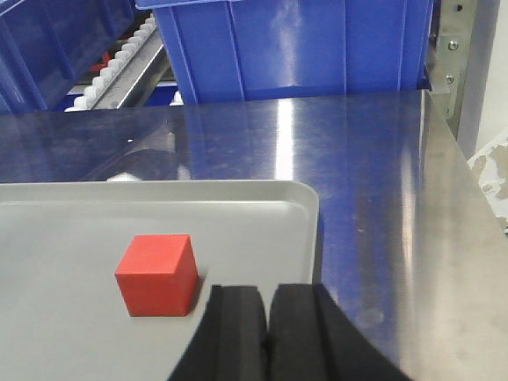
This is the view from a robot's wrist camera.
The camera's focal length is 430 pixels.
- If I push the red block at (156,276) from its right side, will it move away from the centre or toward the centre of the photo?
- away from the centre
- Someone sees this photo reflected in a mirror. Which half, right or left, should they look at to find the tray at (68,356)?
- right
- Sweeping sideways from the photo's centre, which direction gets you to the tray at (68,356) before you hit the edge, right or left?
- left
